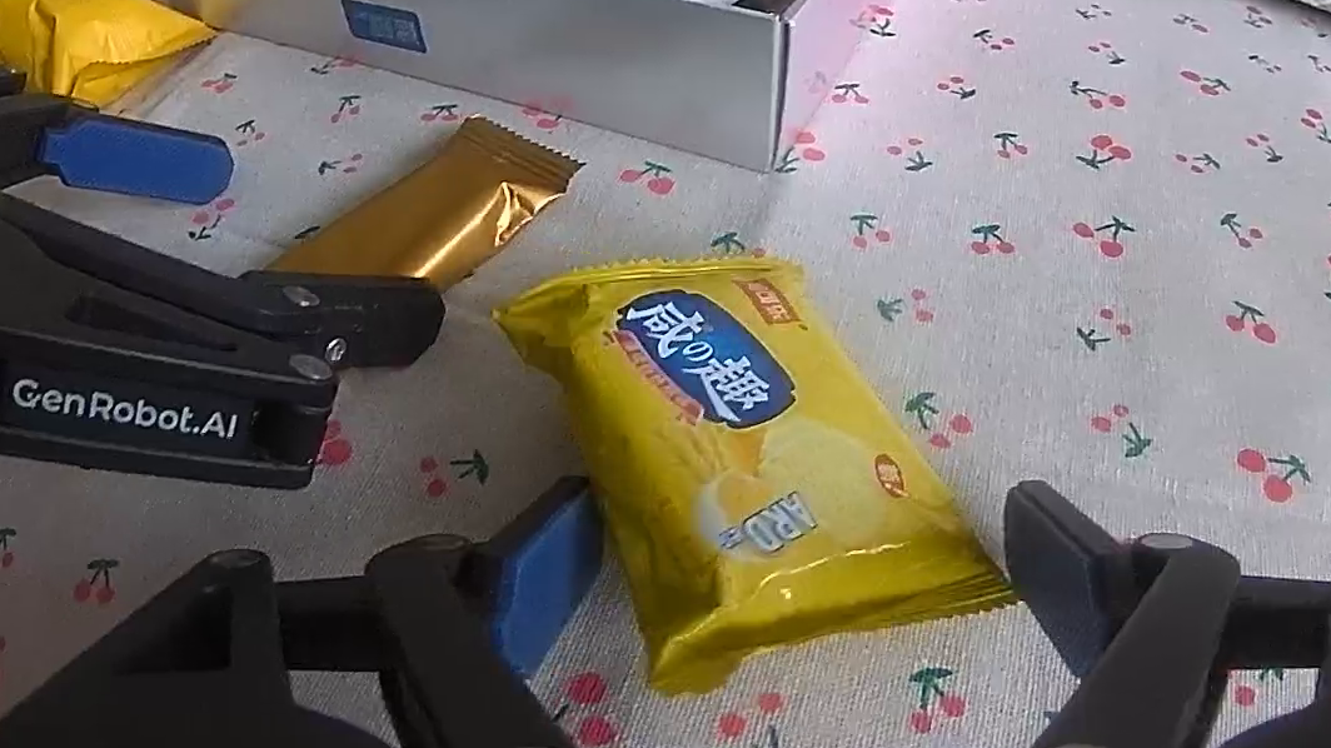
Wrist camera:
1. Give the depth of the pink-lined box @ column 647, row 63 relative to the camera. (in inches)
Approximately 8.8 in.
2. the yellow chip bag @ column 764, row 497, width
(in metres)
roughly 0.046 m
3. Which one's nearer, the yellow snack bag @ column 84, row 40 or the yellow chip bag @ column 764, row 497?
That would be the yellow chip bag.
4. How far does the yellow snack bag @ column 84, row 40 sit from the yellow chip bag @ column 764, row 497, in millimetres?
The distance is about 278 mm.
